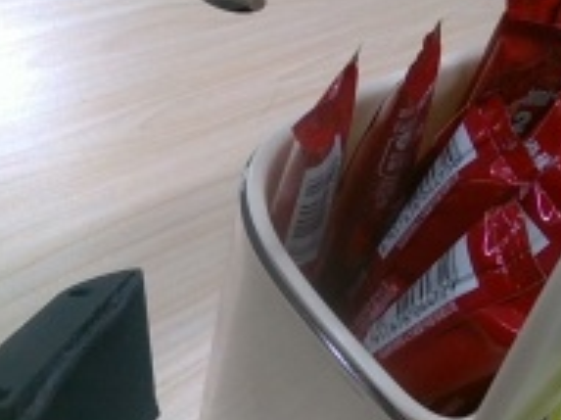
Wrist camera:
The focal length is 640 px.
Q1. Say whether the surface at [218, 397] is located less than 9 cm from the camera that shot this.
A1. No

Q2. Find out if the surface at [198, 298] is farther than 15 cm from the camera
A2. Yes

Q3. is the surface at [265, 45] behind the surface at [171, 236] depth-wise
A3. Yes

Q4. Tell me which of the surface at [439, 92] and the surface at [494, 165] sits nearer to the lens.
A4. The surface at [494, 165]

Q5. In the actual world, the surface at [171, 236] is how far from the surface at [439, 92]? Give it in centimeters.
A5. 15.7 cm

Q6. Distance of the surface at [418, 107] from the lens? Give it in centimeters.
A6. 13.3 cm

